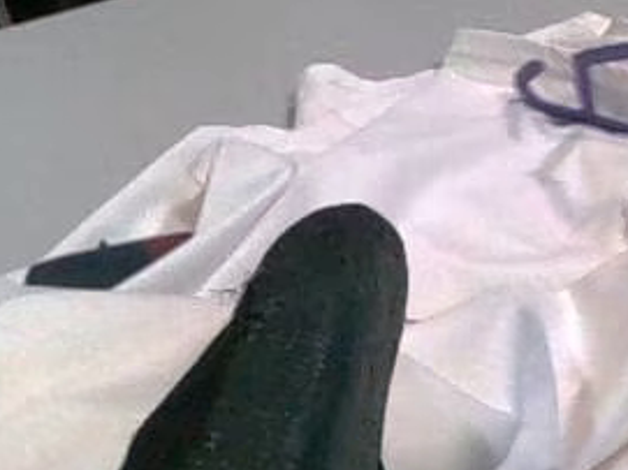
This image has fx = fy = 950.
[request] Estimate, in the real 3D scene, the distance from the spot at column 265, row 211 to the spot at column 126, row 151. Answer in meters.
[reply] approximately 0.152 meters
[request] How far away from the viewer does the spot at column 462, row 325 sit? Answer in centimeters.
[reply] approximately 25.6 centimeters
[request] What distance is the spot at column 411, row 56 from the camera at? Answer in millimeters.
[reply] approximately 505 millimeters
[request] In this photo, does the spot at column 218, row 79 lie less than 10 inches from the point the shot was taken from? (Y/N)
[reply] N
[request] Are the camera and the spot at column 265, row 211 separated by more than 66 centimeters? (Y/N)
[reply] N
